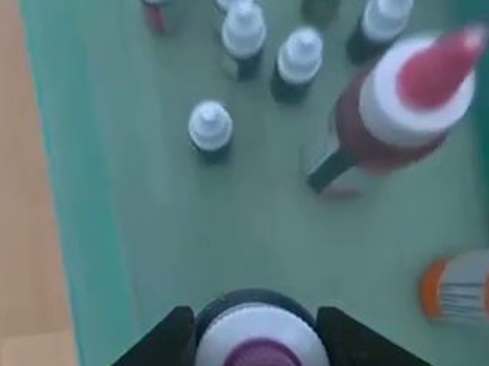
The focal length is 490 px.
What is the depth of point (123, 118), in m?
0.23
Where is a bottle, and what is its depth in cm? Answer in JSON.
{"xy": [404, 100], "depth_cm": 13.0}
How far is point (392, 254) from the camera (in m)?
0.23
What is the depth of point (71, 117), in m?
0.24
